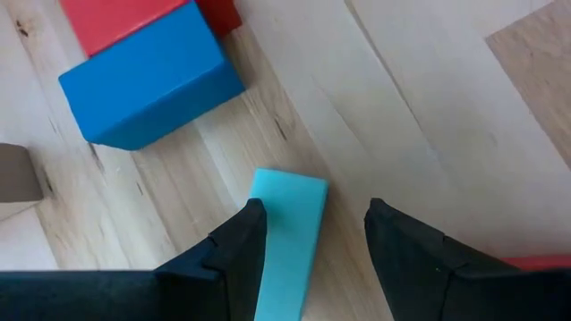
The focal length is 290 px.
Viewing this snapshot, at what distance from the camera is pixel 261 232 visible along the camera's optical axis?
0.090m

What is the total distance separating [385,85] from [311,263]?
0.269 ft

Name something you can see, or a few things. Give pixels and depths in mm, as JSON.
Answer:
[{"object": "flat teal block", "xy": [287, 233], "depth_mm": 109}, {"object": "red block", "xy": [125, 19], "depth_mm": 110}, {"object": "blue block", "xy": [152, 75], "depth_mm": 107}]

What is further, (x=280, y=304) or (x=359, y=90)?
(x=359, y=90)

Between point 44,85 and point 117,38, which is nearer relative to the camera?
point 117,38

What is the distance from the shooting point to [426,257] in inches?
2.58

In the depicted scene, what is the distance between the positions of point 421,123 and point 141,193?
128mm

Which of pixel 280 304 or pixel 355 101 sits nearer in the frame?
pixel 280 304

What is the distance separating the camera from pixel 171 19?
0.355 feet

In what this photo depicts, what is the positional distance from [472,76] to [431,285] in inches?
3.98

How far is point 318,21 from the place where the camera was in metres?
0.134

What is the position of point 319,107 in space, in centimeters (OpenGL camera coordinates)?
(1.5, 2.3, -12.9)

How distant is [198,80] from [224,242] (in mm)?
63

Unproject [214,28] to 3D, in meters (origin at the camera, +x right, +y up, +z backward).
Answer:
(-0.031, 0.058, -0.128)

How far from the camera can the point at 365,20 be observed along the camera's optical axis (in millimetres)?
132

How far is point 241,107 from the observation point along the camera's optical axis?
132 millimetres

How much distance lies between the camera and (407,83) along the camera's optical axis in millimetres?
127

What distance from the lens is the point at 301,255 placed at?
0.356 ft
